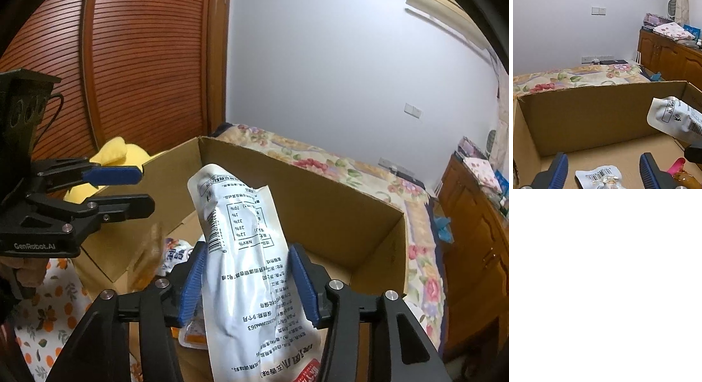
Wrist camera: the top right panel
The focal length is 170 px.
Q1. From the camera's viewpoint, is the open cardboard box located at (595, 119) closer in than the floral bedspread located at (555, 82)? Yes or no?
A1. yes

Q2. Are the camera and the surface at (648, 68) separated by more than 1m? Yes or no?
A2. yes

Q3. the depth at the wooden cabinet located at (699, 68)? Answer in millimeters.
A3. 1399mm

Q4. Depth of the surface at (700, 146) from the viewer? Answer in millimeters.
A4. 134mm

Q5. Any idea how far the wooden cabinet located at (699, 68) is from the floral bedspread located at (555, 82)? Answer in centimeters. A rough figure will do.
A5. 121cm

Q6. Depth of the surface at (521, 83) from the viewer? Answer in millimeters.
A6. 1072mm

